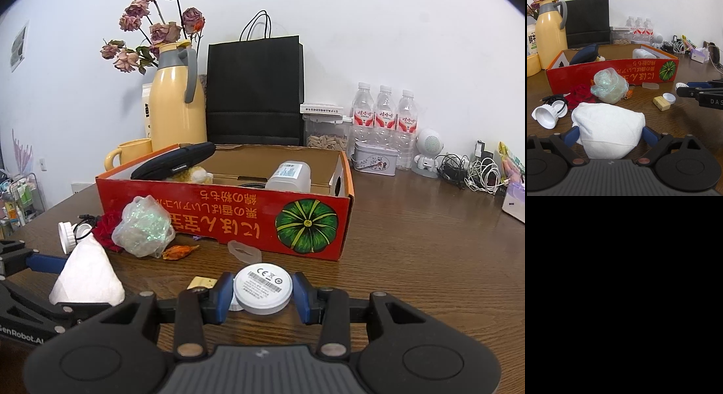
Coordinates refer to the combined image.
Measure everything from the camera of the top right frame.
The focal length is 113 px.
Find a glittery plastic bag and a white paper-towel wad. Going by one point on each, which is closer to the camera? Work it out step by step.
Glittery plastic bag: pixel (609, 86), depth ≈ 18.5 cm
White paper-towel wad: pixel (607, 128), depth ≈ 13.1 cm
Compare the depths: 13.1 < 18.5
Answer: white paper-towel wad
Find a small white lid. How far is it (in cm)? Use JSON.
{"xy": [669, 97], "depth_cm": 21.4}
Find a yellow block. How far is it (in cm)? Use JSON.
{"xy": [661, 103], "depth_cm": 19.6}
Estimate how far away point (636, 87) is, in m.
0.265
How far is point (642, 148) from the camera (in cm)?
13.6
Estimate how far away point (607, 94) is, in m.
0.183
